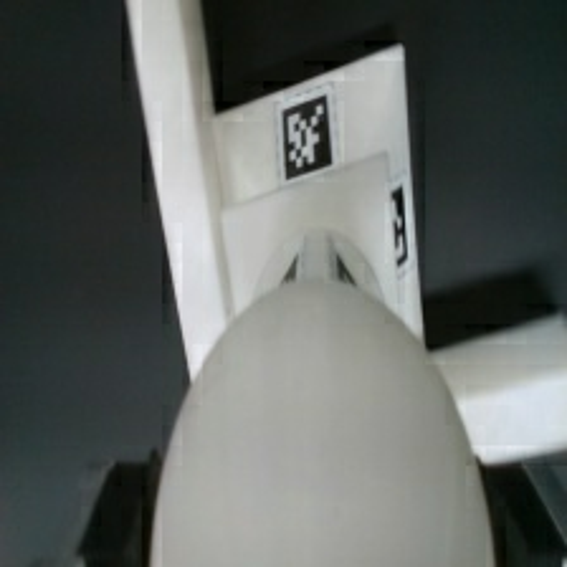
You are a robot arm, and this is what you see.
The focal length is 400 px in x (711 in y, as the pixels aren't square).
> Need depth of pixel <499, 122> from the camera. Answer in cm. Round it.
18 centimetres.
> Where along the depth axis is pixel <375, 244>, counting from the camera (cm)? Round it.
13 centimetres.
> Next: pixel <13, 441> or pixel <502, 416>, which is closer to the camera?
Pixel <502, 416>.
> What's the distance to pixel <160, 264> from the camera position (cm)? Round it.
20 centimetres.
> Estimate, in the real 3D scene, the distance from pixel <74, 322> to pixel <375, 244>. Answer in cm. Round it.
17 centimetres.
> Distance of pixel <489, 267> from camera < 10 centimetres?
No.
> How far away does pixel <74, 322> sit from the point where this was shot (cm)? Round it.
21 centimetres.
